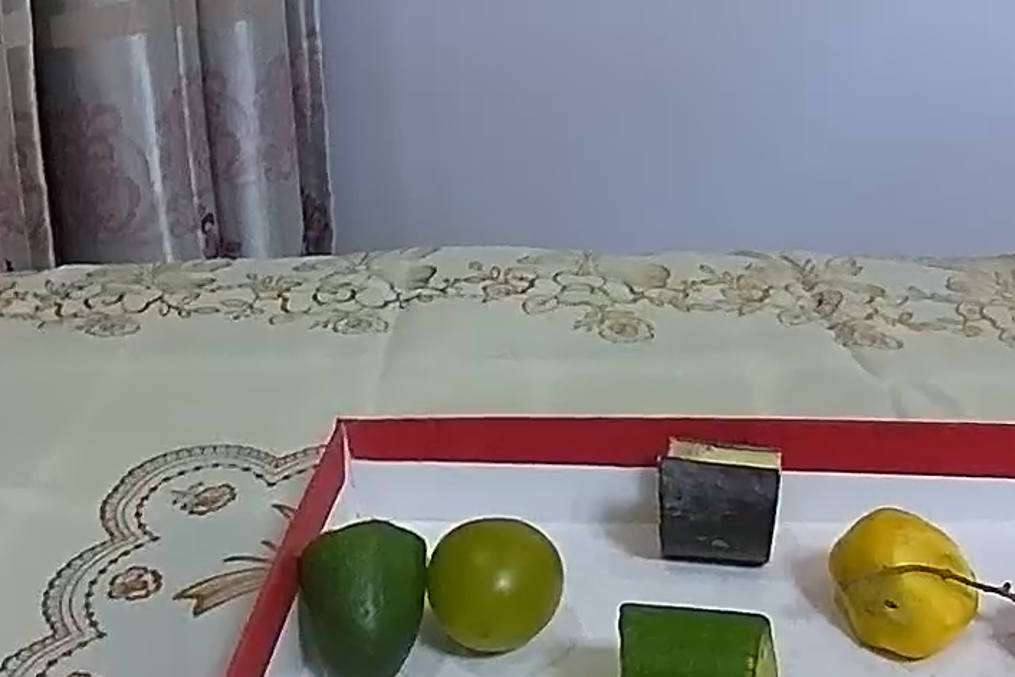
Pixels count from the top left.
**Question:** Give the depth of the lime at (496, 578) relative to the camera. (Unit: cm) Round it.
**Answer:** 27 cm.

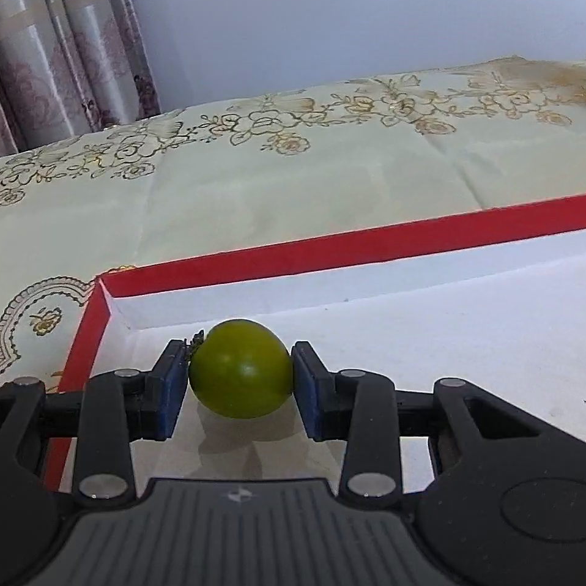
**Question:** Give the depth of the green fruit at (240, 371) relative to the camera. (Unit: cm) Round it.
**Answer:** 13 cm.

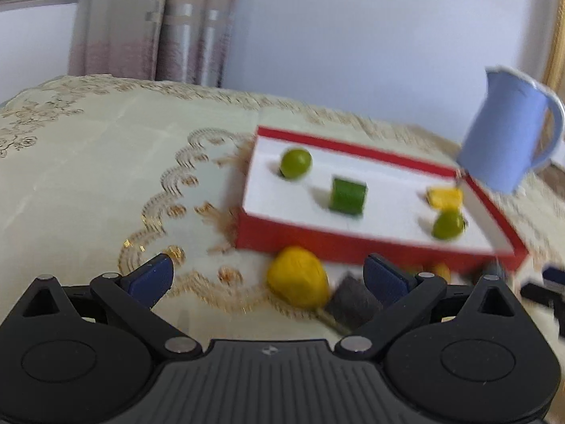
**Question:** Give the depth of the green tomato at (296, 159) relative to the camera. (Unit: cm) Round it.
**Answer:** 31 cm.

